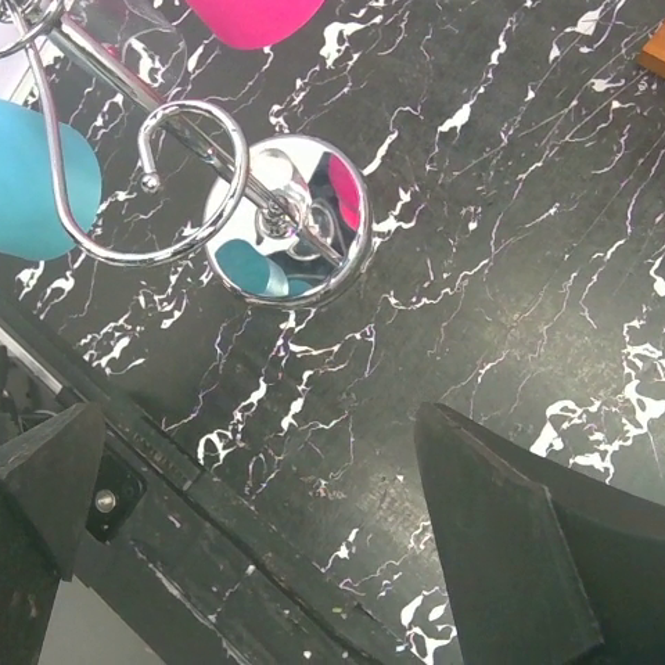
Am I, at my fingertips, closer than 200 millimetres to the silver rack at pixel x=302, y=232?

No.

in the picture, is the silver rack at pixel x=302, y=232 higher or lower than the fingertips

Higher.

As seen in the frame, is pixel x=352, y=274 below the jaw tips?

No.

